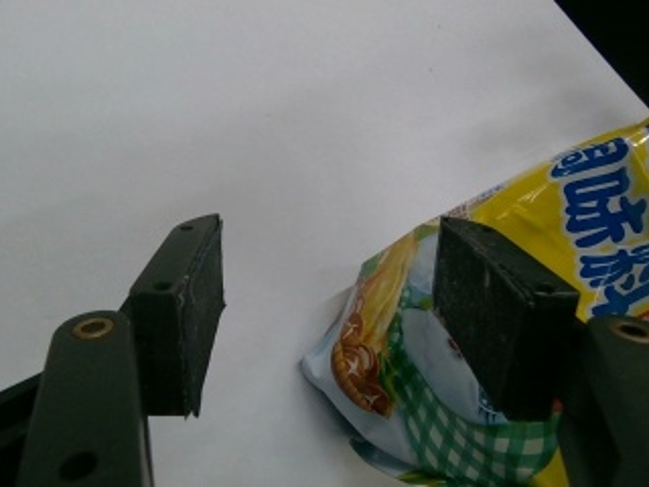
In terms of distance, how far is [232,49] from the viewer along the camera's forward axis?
0.847 feet

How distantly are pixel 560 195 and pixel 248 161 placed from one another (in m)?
0.144

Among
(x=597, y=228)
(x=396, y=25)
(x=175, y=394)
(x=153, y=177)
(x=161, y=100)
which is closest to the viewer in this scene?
(x=175, y=394)

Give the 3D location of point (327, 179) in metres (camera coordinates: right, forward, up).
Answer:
(0.001, 0.251, 0.036)

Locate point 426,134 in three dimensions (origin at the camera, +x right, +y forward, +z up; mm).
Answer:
(71, 318, 77)

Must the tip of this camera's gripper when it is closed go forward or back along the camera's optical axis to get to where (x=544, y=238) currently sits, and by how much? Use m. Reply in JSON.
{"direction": "forward", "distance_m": 0.031}

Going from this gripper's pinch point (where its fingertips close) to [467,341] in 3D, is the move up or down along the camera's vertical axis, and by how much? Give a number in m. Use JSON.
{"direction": "down", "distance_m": 0.018}

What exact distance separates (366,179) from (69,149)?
0.159 meters

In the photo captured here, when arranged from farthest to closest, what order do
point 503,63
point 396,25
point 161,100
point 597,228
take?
point 503,63
point 396,25
point 161,100
point 597,228

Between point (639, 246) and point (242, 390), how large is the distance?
0.141 metres

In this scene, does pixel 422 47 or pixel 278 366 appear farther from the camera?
pixel 422 47

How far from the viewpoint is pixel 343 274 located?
0.227 metres

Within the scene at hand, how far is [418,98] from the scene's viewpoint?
0.333 metres

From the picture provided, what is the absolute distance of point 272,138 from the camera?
24.3 cm

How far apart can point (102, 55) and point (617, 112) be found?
522mm

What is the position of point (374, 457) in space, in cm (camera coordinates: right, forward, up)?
(1.9, 17.3, -8.3)

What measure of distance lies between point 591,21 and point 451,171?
492 millimetres

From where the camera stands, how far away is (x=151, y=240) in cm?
18.3

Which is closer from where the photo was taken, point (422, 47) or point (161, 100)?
point (161, 100)

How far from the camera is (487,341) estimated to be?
8.5 cm

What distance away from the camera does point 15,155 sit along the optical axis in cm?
16.9

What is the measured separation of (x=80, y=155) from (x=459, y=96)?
0.290 metres

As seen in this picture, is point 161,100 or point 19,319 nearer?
point 19,319

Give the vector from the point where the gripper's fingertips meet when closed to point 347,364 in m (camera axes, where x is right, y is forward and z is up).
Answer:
(0.009, 0.056, -0.044)

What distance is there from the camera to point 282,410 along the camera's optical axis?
7.09 inches

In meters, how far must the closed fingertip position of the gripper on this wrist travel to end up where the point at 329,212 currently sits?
0.130

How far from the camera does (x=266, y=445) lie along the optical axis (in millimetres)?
171
